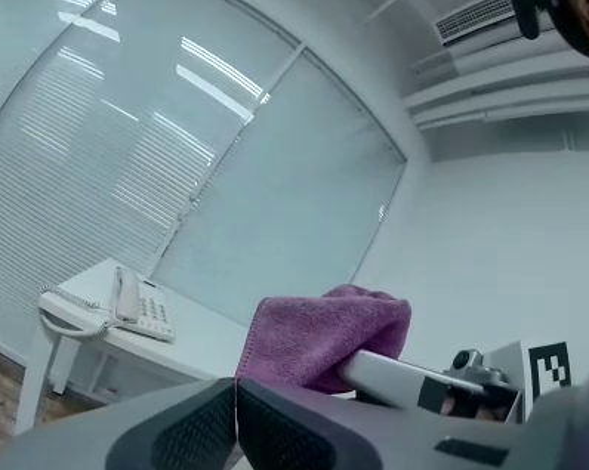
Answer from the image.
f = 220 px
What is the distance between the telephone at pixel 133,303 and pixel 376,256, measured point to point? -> 1460 mm
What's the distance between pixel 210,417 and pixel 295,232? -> 1175 mm
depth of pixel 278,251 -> 1192 mm
